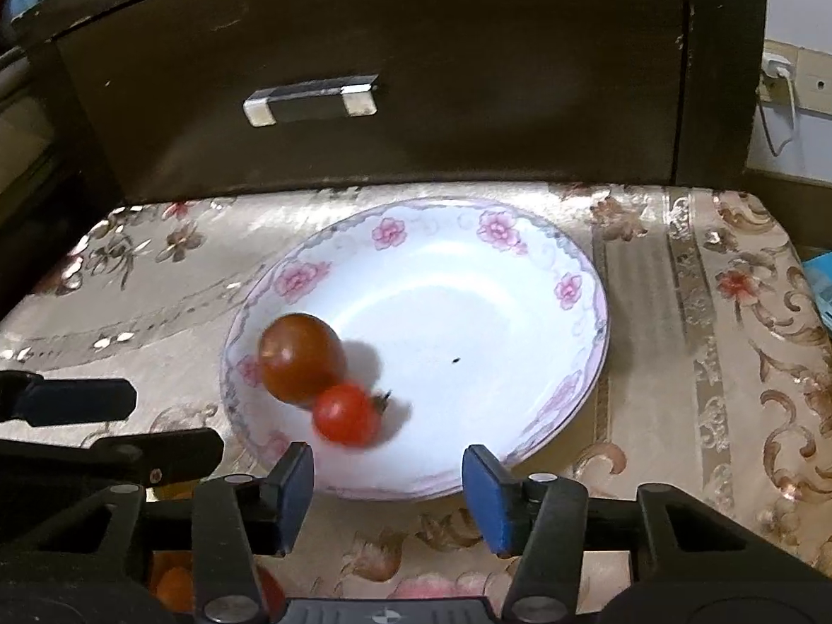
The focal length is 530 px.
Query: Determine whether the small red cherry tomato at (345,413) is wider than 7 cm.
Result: No
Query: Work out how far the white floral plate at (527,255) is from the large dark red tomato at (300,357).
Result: 12.7 cm
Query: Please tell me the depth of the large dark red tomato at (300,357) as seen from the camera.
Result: 21.9 cm
